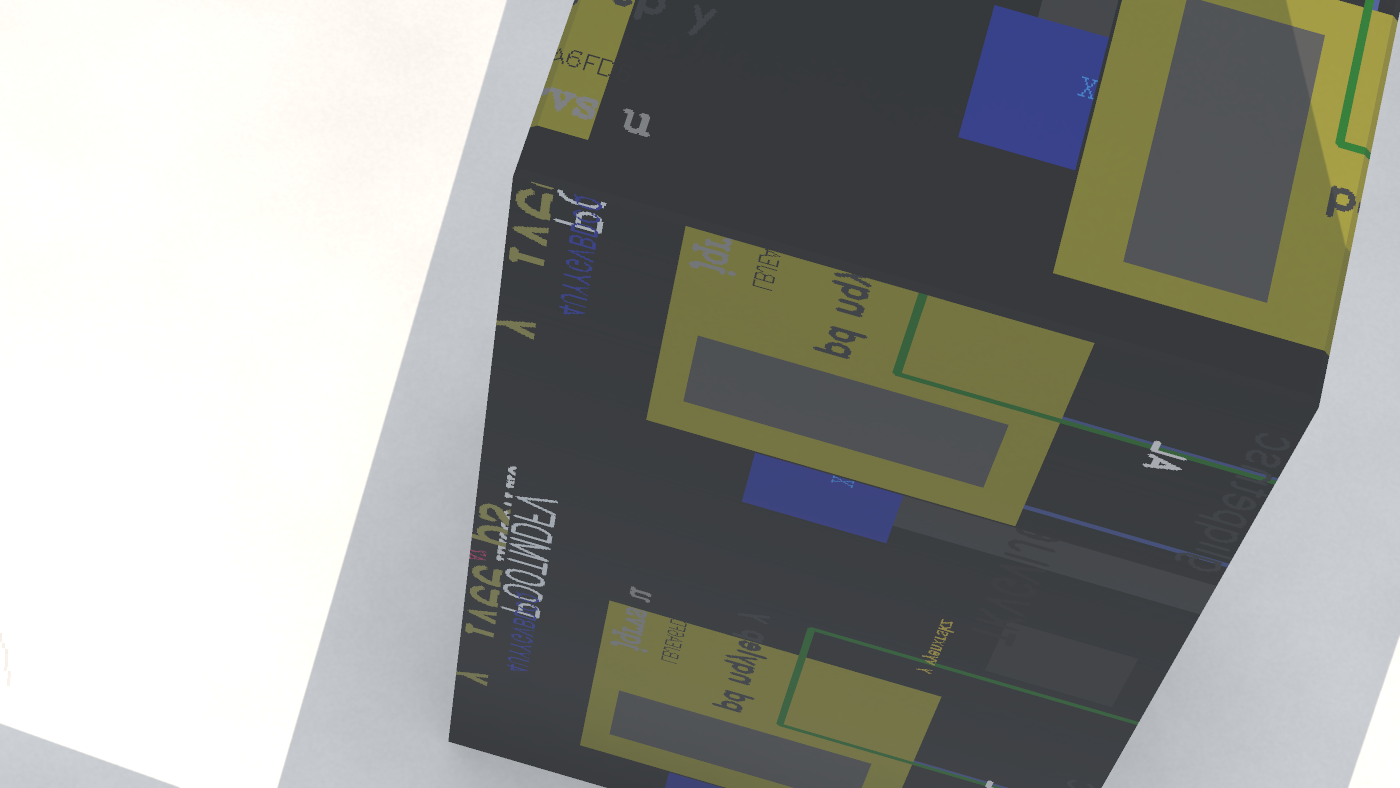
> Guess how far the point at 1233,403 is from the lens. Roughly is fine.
It's about 38 centimeters away.
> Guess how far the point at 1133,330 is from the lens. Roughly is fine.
It's about 38 centimeters away.
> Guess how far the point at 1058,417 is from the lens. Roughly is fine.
It's about 40 centimeters away.
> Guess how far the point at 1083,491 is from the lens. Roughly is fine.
It's about 41 centimeters away.
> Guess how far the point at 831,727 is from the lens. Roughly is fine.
It's about 49 centimeters away.
